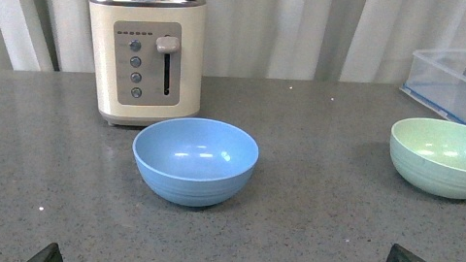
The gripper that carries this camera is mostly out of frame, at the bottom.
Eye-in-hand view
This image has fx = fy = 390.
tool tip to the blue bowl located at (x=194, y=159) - 377 mm
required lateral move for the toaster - left
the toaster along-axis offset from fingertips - 437 mm
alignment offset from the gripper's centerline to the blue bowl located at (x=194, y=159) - right: 5 mm, down: 151 mm
